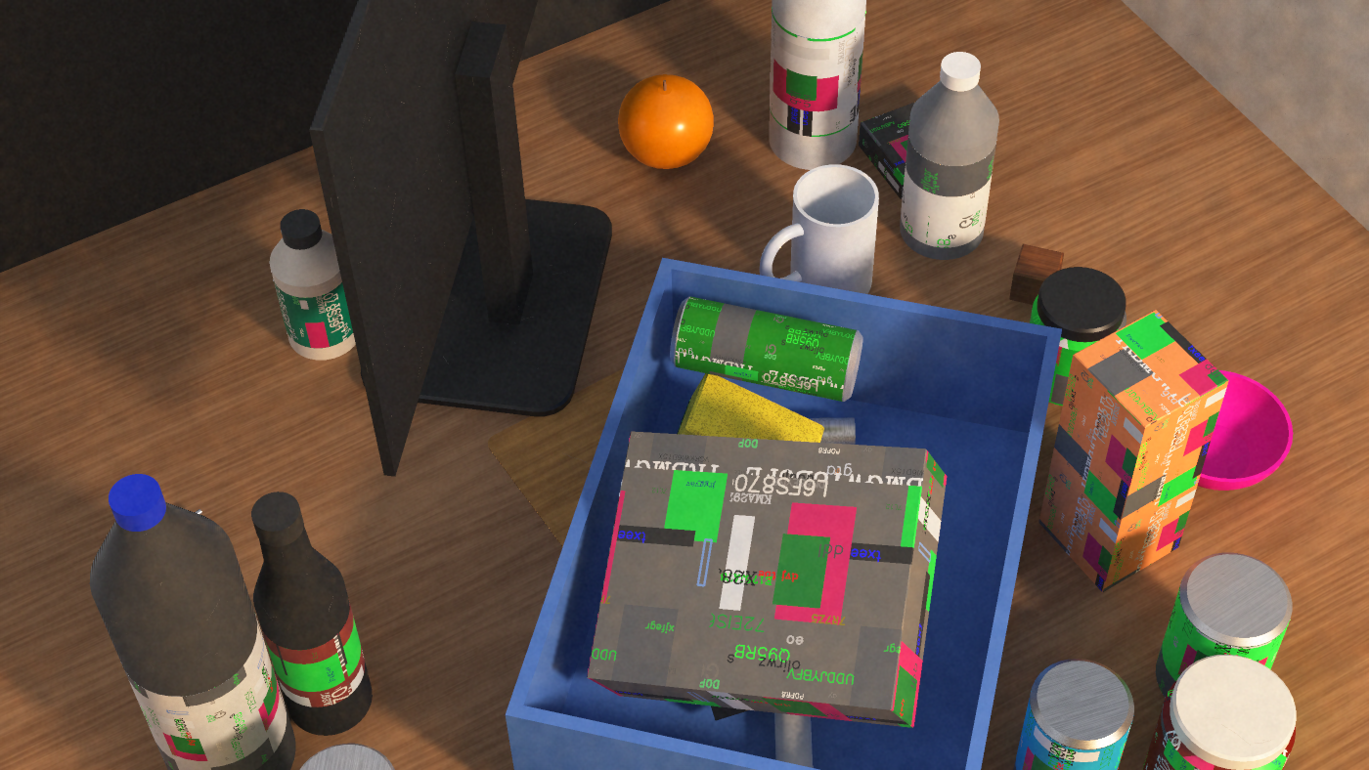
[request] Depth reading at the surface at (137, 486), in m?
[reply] 1.24m
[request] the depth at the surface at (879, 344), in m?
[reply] 1.59m
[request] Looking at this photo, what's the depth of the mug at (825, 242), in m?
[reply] 1.65m
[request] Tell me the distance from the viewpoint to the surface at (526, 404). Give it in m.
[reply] 1.65m
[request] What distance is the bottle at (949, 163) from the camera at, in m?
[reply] 1.66m
